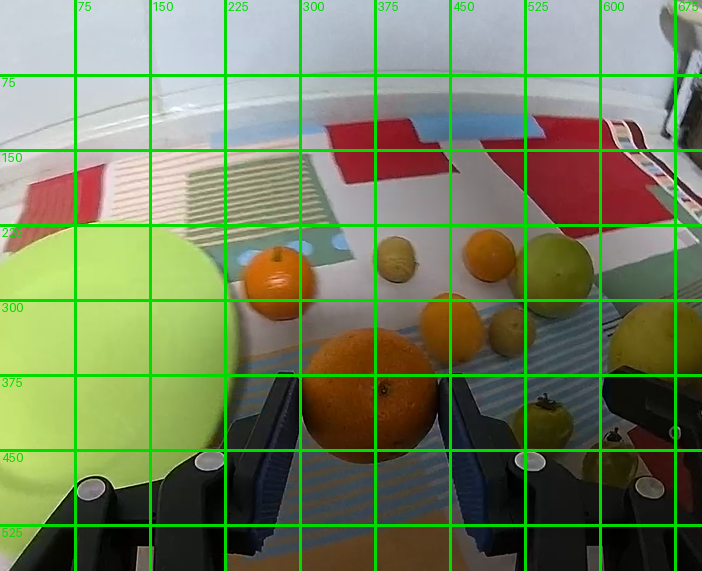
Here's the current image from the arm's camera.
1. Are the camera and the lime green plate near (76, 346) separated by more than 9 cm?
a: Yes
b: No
a
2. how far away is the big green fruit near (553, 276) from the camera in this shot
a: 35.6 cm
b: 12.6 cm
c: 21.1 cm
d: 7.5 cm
c
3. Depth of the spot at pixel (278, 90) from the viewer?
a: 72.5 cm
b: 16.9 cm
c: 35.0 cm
c
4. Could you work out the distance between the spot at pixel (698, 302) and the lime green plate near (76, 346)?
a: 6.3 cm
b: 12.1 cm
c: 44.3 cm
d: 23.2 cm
c
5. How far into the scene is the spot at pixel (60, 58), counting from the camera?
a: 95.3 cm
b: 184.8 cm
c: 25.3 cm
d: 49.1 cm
c
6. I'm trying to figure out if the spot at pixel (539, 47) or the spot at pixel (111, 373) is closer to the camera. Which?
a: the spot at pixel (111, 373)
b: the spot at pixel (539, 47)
a
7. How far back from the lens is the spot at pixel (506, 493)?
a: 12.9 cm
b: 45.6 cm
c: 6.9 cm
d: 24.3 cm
c
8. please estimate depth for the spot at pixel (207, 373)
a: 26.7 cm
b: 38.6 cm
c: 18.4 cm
c
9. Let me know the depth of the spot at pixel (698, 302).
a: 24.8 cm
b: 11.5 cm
a
